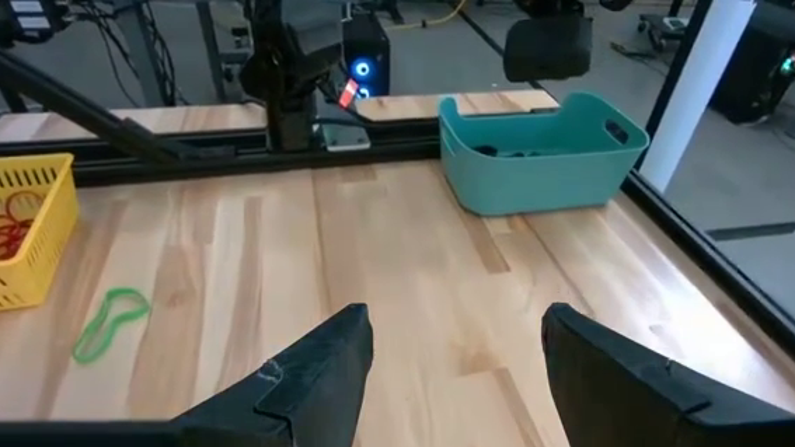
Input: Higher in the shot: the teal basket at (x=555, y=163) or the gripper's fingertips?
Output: the teal basket at (x=555, y=163)
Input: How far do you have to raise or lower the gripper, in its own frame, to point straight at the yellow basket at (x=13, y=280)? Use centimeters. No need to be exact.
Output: down: 8
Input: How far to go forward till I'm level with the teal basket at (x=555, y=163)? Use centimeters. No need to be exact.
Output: 34
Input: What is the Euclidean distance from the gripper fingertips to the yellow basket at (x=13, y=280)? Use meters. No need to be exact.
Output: 0.37
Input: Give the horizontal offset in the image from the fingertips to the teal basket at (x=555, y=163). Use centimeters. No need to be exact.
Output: right: 12
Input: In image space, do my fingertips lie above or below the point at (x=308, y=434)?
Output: above
